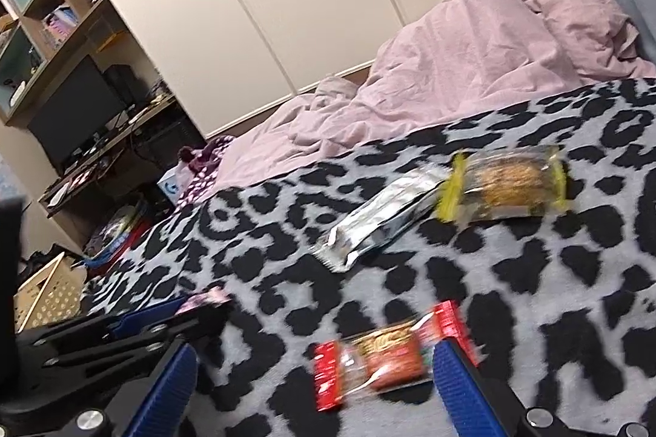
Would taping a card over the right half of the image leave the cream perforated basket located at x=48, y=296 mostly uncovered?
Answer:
yes
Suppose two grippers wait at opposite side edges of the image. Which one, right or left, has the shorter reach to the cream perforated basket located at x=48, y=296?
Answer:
left
